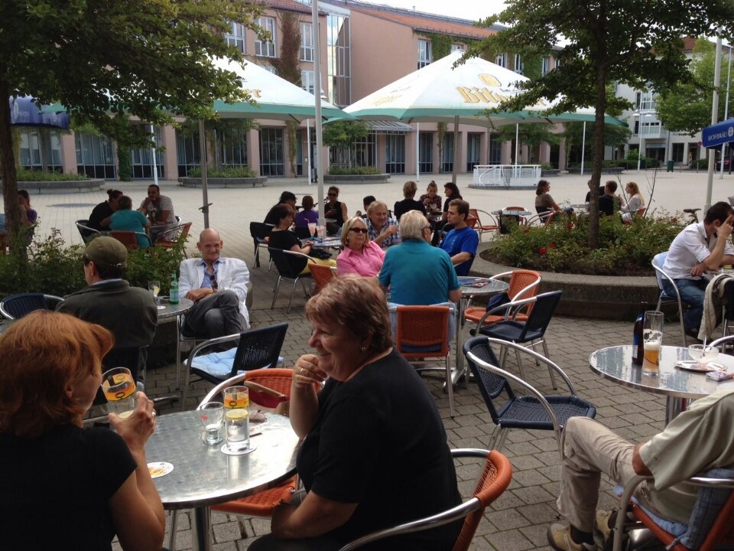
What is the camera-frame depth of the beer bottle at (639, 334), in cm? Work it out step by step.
Edges: (642, 302), (635, 365)
Actual span across the view ≈ 34.0 cm
Apparent span = √((642 − 635)² + (365 − 302)²) = 63 px
Focal length ≈ 650 px
Distance = focal length × actual span / apparent span = 650 × 34.0 / 63 = 350.8 cm
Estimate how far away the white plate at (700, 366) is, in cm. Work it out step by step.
Edges: (675, 364), (725, 368)
Actual span across the view ≈ 26.4 cm
Apparent span = √((725 − 675)² + (368 − 364)²) = 50 px
Distance = focal length × actual span / apparent span = 650 × 26.4 / 50 = 343.2 cm
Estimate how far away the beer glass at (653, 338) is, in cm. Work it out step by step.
Edges: (654, 310), (650, 373)
Actual span across the view ≈ 33.5 cm
Apparent span = √((654 − 650)² + (373 − 310)²) = 63 px
Distance = focal length × actual span / apparent span = 650 × 33.5 / 63 = 345.6 cm
